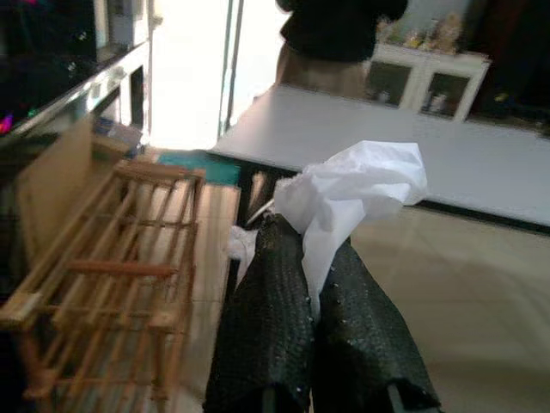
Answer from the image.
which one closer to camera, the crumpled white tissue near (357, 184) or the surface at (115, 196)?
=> the crumpled white tissue near (357, 184)
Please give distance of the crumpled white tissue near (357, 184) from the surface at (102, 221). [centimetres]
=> about 76.4 centimetres
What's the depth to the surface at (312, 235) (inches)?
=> about 2.8 inches
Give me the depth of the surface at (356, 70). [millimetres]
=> about 1048 millimetres
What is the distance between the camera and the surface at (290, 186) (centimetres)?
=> about 8.4 centimetres
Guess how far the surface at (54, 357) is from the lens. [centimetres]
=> about 66.5 centimetres
